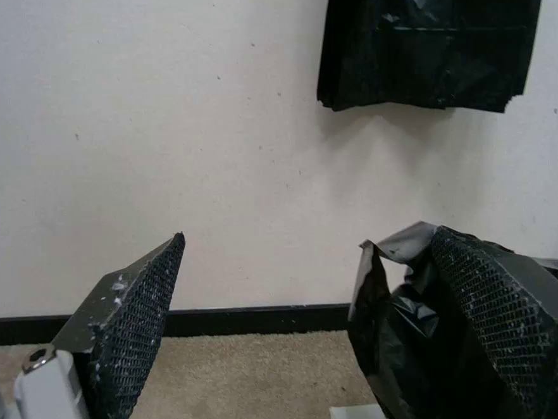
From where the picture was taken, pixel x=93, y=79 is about five hundred twenty-two millimetres away.
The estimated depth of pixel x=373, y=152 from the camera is five hundred eighty-four millimetres.
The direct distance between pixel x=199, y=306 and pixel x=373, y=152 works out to four hundred thirty-seven millimetres.
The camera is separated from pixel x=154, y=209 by six hundred millimetres.
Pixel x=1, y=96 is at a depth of five hundred twenty-one millimetres.
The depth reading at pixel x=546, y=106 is five hundred fifty-nine millimetres.
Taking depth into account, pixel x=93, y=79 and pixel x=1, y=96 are one hundred fifty-four millimetres apart.
